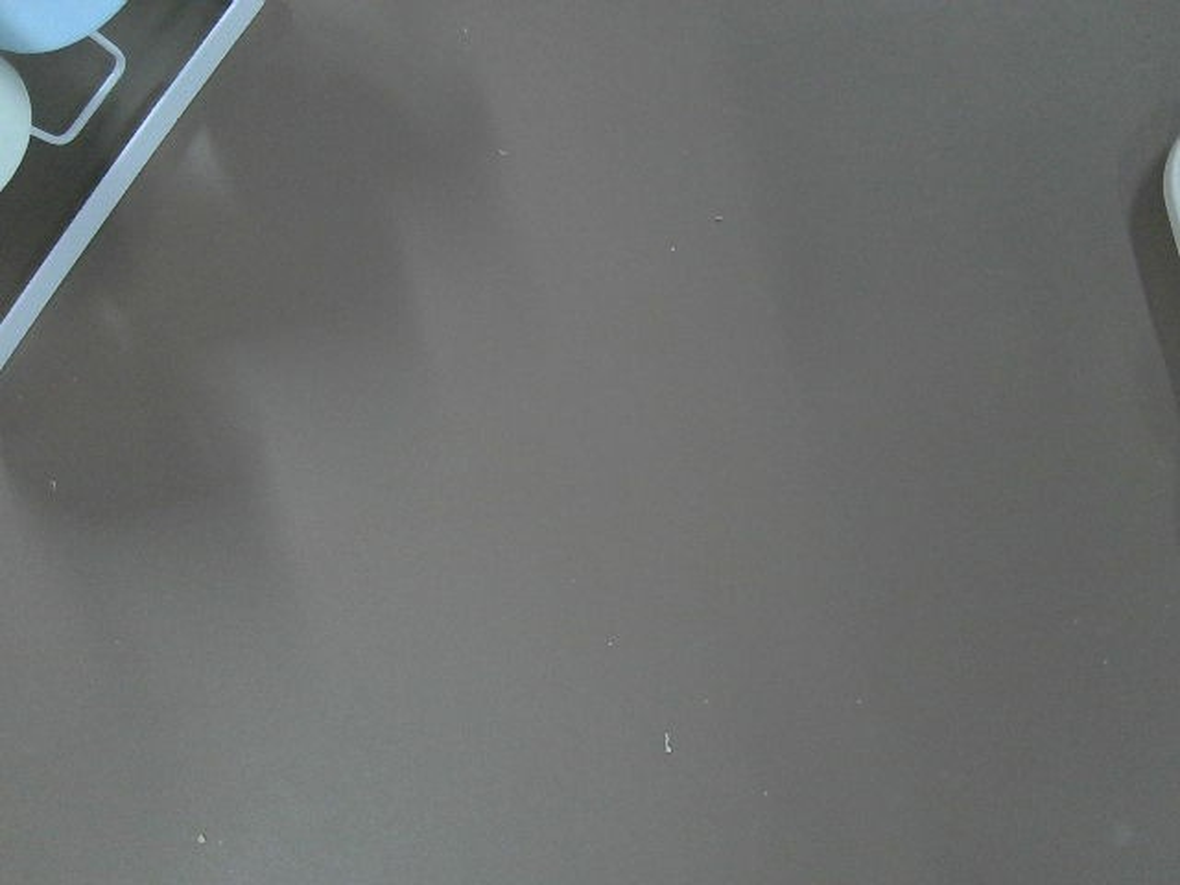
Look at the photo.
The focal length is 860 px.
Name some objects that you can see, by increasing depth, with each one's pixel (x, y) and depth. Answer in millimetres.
1. white plastic object: [15, 107], 263 mm
2. white plastic object: [1171, 174], 330 mm
3. gray metal tray: [58, 200], 338 mm

